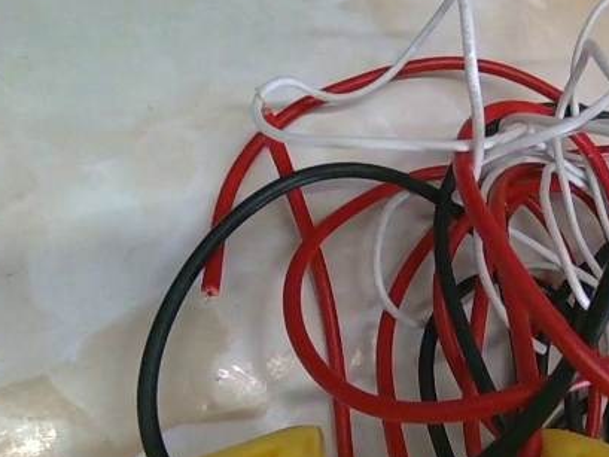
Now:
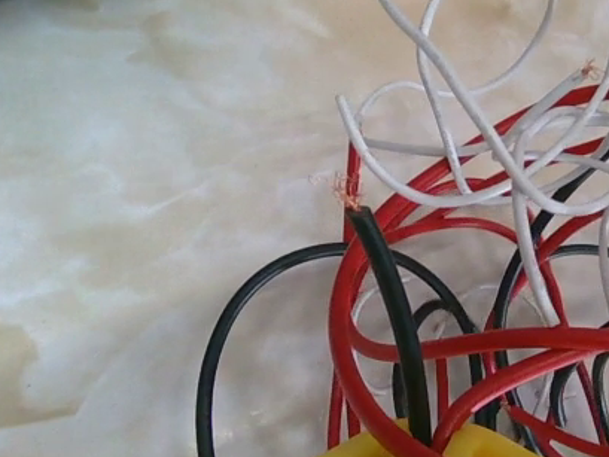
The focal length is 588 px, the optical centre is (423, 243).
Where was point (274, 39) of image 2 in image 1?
[487, 3]
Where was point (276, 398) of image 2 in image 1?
hidden
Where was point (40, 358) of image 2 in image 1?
[229, 346]
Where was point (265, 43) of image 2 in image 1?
[478, 7]
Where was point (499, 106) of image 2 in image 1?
out of view
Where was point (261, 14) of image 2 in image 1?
out of view
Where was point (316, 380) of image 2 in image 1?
hidden
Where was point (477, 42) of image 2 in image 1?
out of view
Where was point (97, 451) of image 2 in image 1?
out of view
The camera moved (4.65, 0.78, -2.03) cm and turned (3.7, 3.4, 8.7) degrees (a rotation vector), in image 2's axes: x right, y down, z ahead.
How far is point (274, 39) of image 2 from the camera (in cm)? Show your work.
In image 1: (487, 3)
Lens distortion: small
Corrected for the turn = (487, 3) rotated by (-3.7, -3.4, -8.7) degrees = (418, 43)
Shift in x = 418 - 274 = 144 px
Pixels from centre = 418 - 423 = -5 px
Depth = (focal length * move right - pixels from centre * move ahead) / shift = (588 * 4.65 - (-5) * (-2.03)) / 144 = (2734.2 - 10.15) / 144 = 2724.05 / 144 = 18.9 cm
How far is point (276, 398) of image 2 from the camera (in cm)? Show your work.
In image 1: hidden, so can't triangulate
Depth ~ 15.4 cm
